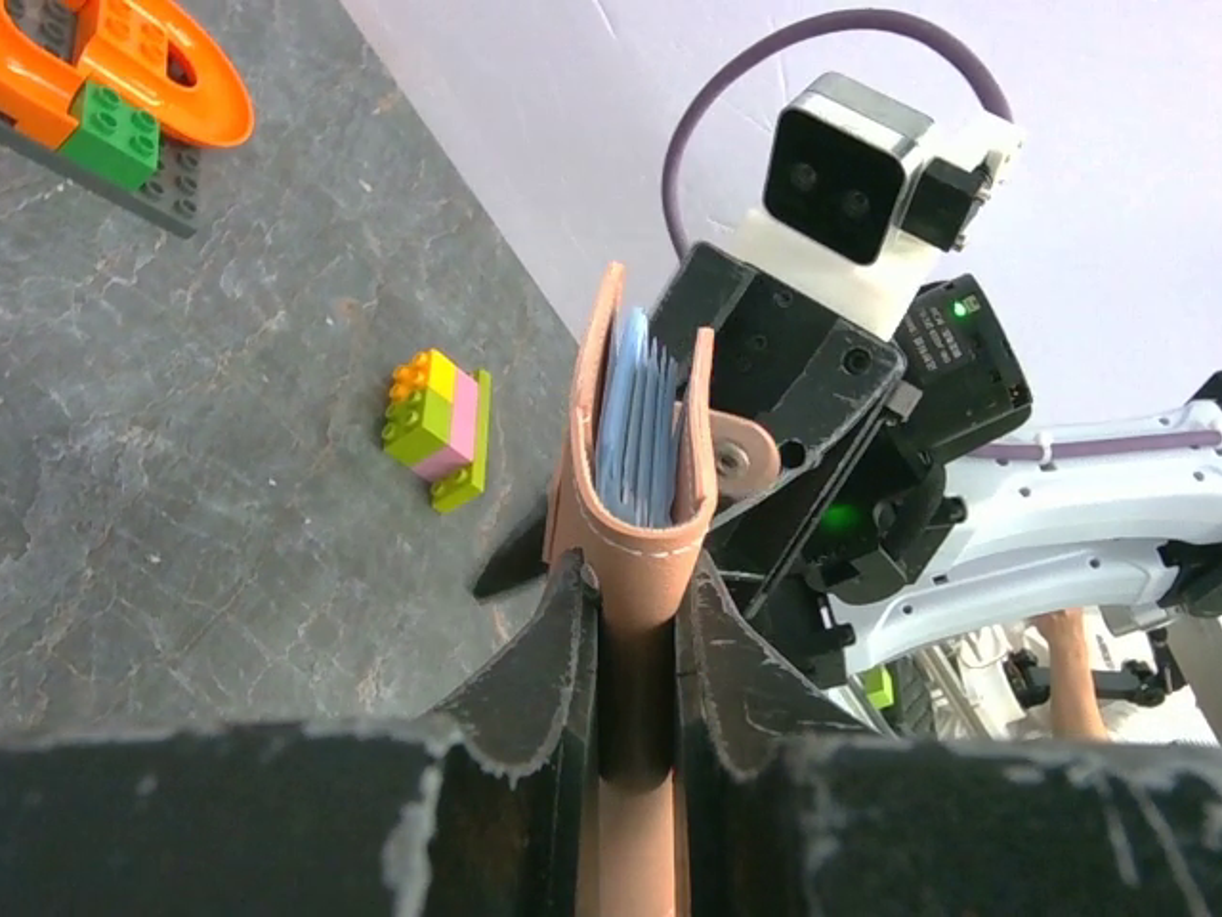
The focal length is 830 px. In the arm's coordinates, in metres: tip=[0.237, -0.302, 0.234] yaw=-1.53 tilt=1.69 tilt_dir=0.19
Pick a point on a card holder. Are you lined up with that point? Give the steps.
Card holder: pixel (634, 545)
Spot straight below the gripper: (24, 892)
Error right in the picture ≈ -0.028 m (as if seen from straight overhead; perspective puts the point's pixel right of the landing spot)
Error up in the picture ≈ -0.030 m (as if seen from straight overhead; perspective puts the point's pixel above the landing spot)
Picture right, in the arm's axes = (cos(yaw), sin(yaw)) = (cos(-1.53), sin(-1.53)) = (0.041, -0.999)
Picture up, in the arm's axes = (-sin(yaw), cos(yaw)) = (0.999, 0.041)
Move = error right · picture right + error up · picture up = -0.028 · (0.041, -0.999) + (-0.030) · (0.999, 0.041) = (-0.031, 0.027) m
Goal = tip + move = (0.237, -0.302) + (-0.031, 0.027) = (0.206, -0.275) m
Length of the move = √((-0.031)² + 0.027²) = 0.041 m
Lined up (within 0.02 m)? 0.041 ≥ 0.02, so no
